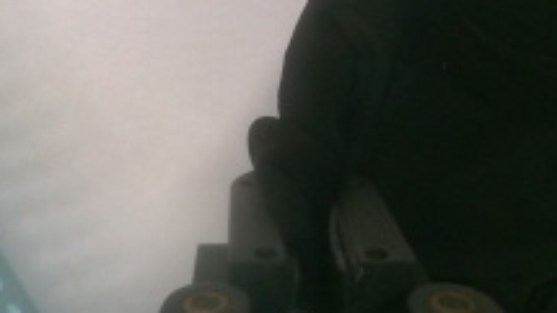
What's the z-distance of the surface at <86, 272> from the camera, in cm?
Approximately 22.2 centimetres.
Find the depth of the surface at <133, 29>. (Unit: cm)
I'd say 22.2 centimetres.
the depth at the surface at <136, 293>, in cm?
It's roughly 22.5 centimetres from the lens.
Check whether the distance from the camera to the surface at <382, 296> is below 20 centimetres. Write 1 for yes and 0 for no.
1
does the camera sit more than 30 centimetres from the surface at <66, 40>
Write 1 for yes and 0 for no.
0
